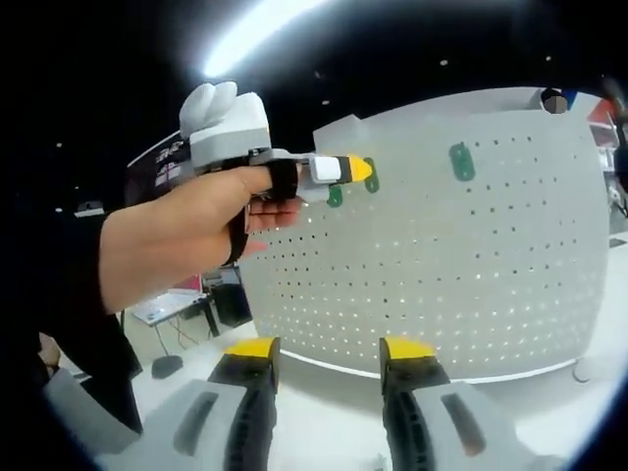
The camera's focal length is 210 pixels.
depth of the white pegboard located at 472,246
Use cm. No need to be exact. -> 20 cm
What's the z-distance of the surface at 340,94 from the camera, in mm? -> 2243 mm
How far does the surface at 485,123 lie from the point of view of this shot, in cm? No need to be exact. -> 16 cm
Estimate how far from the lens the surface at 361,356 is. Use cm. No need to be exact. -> 31 cm
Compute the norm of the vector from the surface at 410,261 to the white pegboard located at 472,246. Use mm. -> 82 mm
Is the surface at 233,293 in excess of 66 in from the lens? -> yes
